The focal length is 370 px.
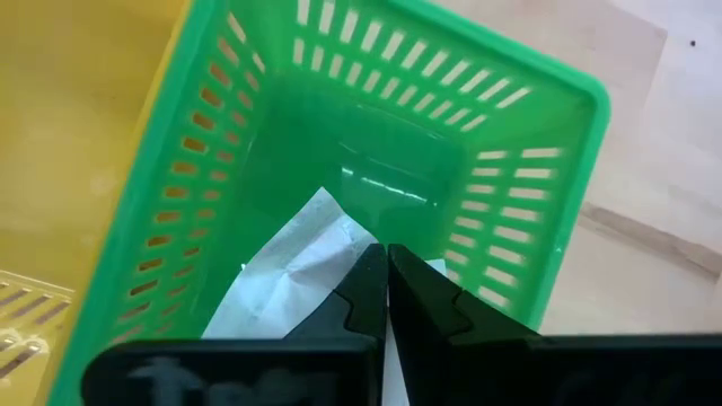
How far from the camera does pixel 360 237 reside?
111 millimetres

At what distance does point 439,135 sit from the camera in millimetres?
155

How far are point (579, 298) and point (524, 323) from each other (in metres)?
0.084

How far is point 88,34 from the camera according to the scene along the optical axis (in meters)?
0.135

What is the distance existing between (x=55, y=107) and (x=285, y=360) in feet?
0.500

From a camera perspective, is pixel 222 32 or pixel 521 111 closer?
pixel 222 32

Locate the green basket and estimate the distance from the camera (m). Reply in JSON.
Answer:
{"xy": [530, 169], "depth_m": 0.122}

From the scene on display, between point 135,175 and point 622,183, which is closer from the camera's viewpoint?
point 135,175

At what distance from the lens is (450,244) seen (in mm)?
151

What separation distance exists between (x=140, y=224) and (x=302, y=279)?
4.5cm

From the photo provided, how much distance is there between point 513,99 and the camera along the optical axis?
11.8cm

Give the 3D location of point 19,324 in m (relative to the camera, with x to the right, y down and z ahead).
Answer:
(-0.107, 0.038, 0.115)

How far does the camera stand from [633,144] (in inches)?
6.69

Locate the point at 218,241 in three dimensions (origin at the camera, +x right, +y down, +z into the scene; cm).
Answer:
(-5.6, 1.5, 14.4)

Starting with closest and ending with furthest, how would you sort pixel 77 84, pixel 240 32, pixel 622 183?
pixel 240 32 → pixel 77 84 → pixel 622 183

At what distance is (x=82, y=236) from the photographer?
136 millimetres

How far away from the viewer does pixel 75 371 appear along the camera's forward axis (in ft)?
0.275

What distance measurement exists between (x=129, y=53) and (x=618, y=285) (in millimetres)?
231
